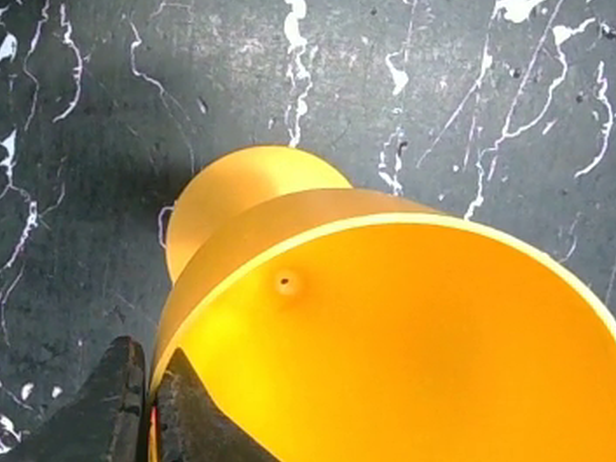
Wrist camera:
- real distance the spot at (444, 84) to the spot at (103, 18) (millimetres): 122
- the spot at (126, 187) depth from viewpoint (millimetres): 270
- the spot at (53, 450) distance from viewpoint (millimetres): 85
